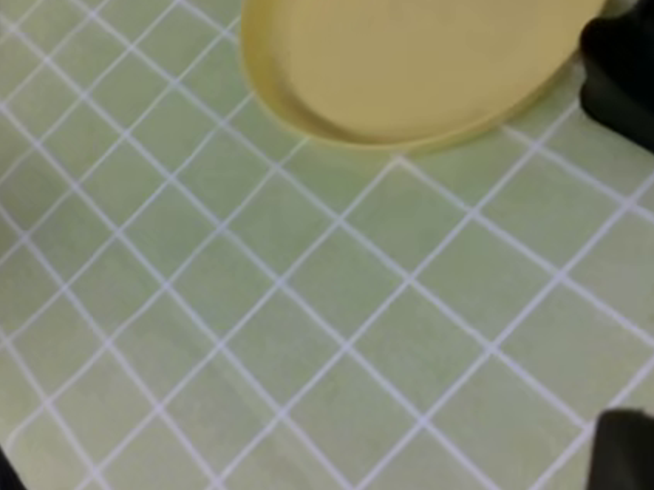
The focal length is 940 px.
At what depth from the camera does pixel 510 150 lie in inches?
15.53

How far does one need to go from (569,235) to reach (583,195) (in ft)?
0.06

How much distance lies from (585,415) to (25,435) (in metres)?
0.24

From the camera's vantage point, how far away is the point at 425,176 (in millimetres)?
403

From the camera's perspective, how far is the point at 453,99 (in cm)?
41.4

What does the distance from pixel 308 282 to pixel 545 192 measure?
104 millimetres

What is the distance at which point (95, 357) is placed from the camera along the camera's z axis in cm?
42.8

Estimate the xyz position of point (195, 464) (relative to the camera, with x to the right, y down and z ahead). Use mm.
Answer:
(-54, 91, 388)

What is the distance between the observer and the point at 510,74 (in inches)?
16.11

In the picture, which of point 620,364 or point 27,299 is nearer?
point 620,364

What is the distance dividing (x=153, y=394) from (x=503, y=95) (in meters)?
0.20

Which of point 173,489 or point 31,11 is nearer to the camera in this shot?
point 173,489

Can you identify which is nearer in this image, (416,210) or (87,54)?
(416,210)

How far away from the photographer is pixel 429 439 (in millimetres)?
357

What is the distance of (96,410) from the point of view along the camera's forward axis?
0.42m

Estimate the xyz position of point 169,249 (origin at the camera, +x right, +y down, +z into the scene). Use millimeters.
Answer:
(-74, 2, 437)

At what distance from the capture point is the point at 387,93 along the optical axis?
428 millimetres

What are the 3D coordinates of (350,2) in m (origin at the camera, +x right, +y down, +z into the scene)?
(0.011, -0.118, 0.457)

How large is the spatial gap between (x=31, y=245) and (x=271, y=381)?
0.16 metres

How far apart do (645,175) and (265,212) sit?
160mm

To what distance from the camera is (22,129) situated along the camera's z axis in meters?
0.51
